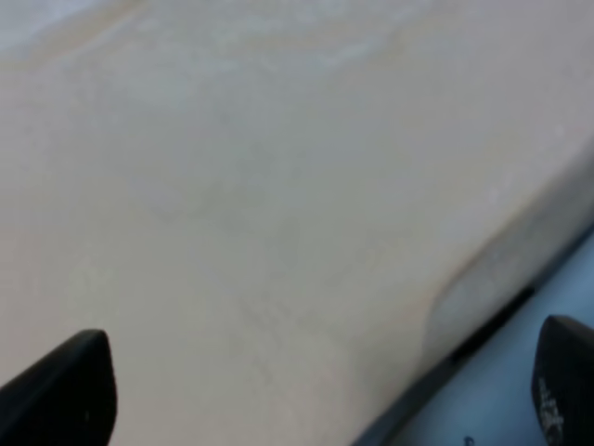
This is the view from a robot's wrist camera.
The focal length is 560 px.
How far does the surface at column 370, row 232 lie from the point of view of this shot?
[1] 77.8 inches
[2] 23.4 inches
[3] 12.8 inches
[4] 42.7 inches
[3] 12.8 inches
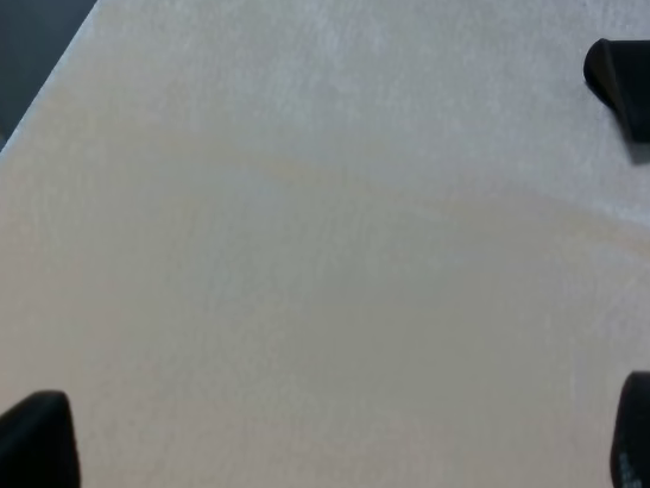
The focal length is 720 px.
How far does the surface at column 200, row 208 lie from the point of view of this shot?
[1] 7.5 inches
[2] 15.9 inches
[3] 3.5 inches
[2] 15.9 inches
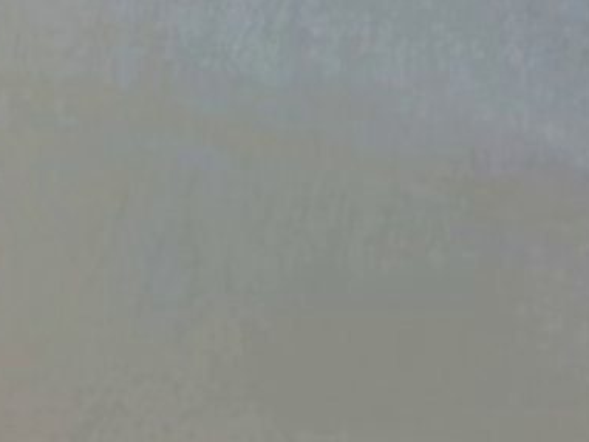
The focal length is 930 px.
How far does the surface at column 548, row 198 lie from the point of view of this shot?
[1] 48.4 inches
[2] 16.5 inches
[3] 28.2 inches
[2] 16.5 inches
